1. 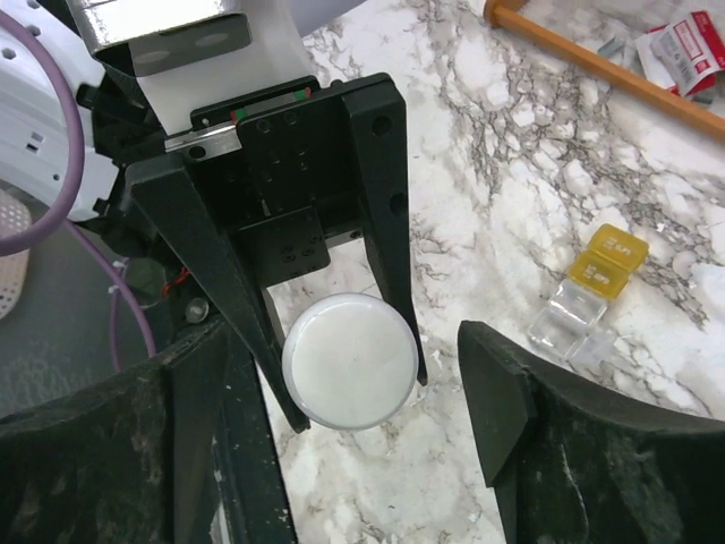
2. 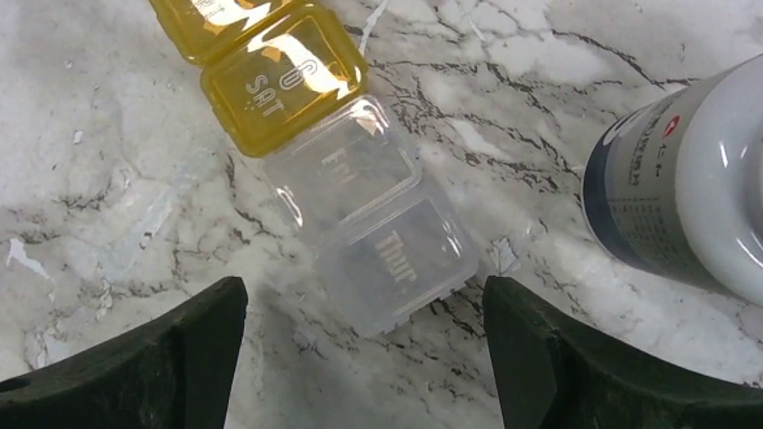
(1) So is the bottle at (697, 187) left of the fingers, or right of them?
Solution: right
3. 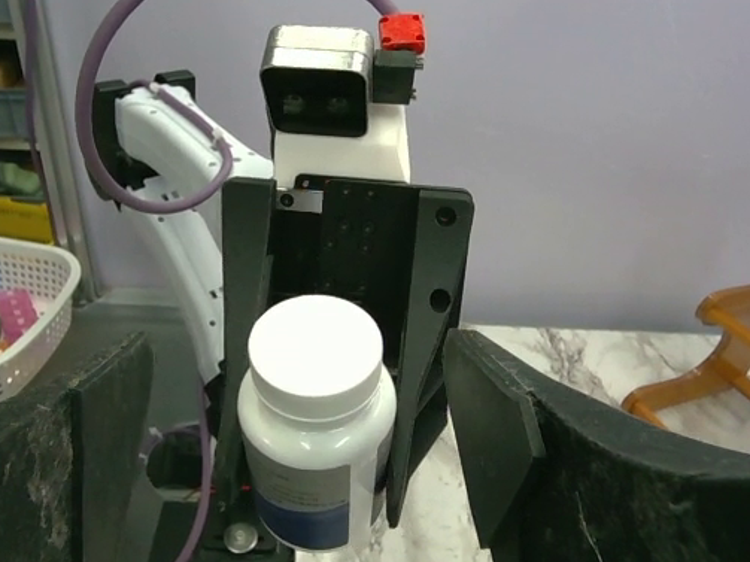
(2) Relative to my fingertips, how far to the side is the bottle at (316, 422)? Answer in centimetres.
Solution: right 0.4
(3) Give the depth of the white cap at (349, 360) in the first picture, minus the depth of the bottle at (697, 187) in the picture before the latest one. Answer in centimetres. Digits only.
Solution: 4.5
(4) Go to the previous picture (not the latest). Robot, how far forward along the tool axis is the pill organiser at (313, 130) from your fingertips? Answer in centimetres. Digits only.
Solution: 2.6
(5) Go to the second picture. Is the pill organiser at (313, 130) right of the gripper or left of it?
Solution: left
